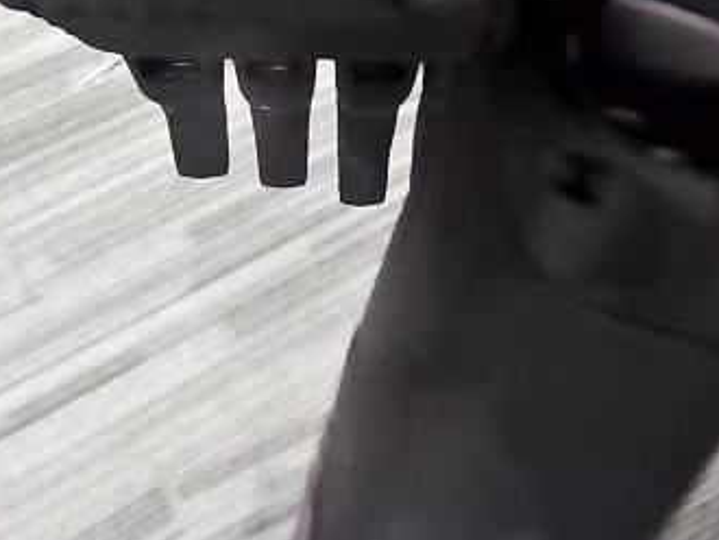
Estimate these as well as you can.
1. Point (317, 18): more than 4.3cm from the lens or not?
yes
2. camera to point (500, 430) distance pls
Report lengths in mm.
96mm
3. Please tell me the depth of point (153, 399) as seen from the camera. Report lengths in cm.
65cm
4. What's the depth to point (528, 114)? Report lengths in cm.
7cm
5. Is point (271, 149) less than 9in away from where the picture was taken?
yes
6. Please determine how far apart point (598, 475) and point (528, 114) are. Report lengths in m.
0.06m
